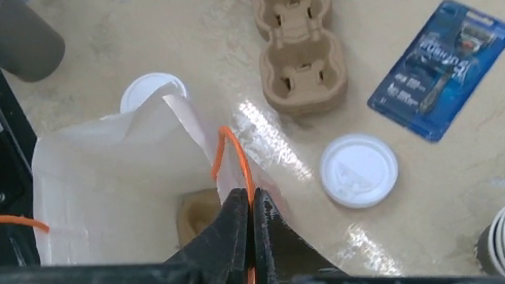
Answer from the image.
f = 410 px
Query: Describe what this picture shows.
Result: A dark gripper is over an open white paper bag with orange handles on a light surface, with round white lids, a brown molded pulp tray and a blue package nearby.
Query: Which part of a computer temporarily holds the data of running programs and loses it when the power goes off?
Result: RAM
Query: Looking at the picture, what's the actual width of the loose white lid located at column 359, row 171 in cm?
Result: 9.3
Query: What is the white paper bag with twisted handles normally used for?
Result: Carrying items
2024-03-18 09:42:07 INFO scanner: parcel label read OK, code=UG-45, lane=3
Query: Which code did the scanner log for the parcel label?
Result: UG-45
